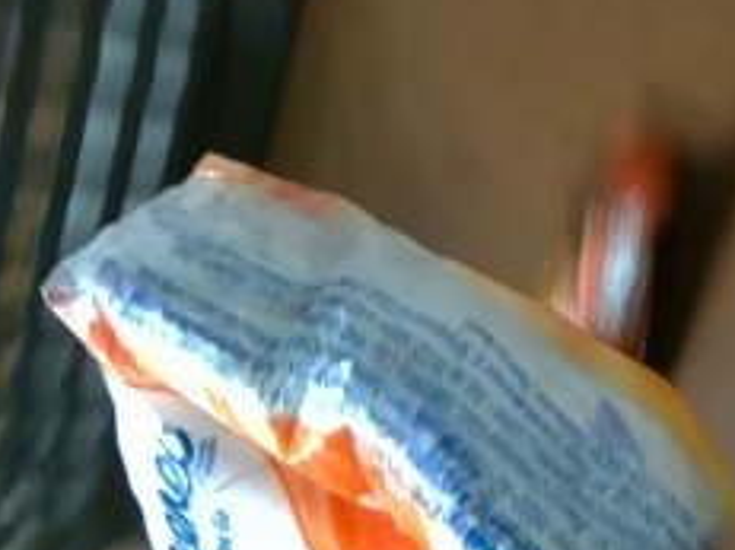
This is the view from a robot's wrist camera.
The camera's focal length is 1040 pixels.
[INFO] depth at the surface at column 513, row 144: 308 millimetres
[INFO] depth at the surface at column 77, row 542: 542 millimetres
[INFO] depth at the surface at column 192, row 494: 108 millimetres
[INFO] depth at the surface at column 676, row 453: 80 millimetres
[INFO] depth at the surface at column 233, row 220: 101 millimetres
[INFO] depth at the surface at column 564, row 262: 278 millimetres
